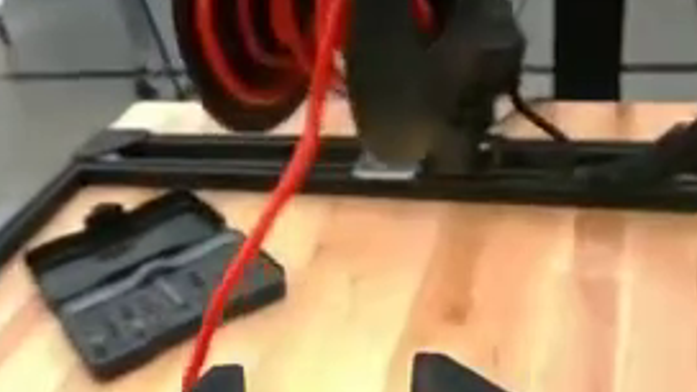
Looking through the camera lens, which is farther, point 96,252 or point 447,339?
point 96,252

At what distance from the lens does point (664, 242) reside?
2.104ft

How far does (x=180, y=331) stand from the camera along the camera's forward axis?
59.3 cm

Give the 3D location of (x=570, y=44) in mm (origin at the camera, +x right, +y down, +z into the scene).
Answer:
(267, -182, 1071)

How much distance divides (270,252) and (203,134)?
0.705 ft

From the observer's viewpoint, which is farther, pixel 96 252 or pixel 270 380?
pixel 96 252

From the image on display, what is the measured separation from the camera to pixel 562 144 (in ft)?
2.425

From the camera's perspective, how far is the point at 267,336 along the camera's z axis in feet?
1.948

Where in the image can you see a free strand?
(237, 275)

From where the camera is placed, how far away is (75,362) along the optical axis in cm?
59.3

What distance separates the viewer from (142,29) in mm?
3160

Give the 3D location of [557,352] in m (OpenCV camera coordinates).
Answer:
(0.134, 0.102, 0.550)

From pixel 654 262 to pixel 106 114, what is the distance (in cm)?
263.0

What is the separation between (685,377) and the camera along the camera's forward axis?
519mm

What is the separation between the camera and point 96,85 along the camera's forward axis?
3219mm

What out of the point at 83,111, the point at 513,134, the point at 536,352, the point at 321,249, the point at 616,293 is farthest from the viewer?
the point at 83,111

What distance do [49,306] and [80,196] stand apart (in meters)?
0.182

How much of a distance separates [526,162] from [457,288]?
0.521 ft
